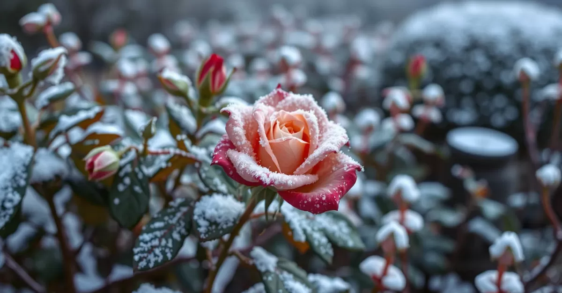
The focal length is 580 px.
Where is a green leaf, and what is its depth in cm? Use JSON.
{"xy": [129, 193], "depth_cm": 38.3}
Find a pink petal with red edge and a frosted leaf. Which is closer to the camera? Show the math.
Pink petal with red edge: pixel (267, 175), depth ~ 30.4 cm
Frosted leaf: pixel (162, 236), depth ~ 36.9 cm
Depths: 30.4 < 36.9
Closer: pink petal with red edge
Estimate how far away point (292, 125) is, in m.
0.33
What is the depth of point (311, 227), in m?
0.40
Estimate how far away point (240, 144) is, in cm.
31.8
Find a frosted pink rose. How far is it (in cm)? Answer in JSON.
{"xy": [287, 150], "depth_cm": 31.5}
